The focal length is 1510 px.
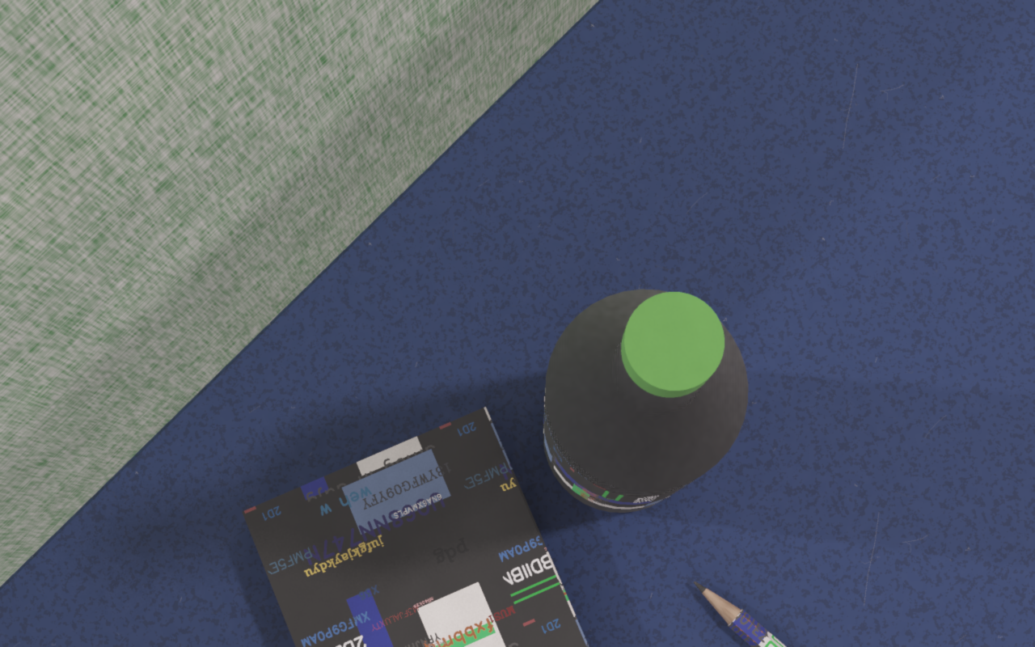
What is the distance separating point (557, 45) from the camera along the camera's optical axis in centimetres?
78.3

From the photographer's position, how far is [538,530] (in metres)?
0.720

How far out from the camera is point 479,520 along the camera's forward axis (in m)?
0.720

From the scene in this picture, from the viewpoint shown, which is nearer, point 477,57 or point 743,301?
point 743,301

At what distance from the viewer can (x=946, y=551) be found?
737mm

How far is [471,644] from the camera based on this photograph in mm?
711

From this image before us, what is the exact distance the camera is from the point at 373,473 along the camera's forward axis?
725 millimetres

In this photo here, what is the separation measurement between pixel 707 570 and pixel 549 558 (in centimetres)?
8.0

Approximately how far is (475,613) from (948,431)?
24.9 cm

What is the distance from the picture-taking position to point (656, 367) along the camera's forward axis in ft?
1.479

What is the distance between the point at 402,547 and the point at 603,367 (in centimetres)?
23.4

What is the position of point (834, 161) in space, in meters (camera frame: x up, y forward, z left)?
(0.083, 0.771, -0.162)

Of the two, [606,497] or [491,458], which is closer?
[606,497]

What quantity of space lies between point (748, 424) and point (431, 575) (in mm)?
173

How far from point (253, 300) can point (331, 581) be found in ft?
1.922

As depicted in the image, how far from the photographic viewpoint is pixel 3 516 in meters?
1.181

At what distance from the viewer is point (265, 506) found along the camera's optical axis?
72.3cm

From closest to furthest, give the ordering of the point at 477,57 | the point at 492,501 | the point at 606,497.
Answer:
1. the point at 606,497
2. the point at 492,501
3. the point at 477,57

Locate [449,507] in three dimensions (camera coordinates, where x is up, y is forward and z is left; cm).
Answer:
(-8.8, 72.1, 3.3)

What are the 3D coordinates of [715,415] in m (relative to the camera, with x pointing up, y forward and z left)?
(-0.032, 0.535, -0.070)

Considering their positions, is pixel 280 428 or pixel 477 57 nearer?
pixel 280 428

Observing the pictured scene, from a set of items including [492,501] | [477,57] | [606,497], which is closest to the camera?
[606,497]

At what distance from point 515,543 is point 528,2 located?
25.07 inches
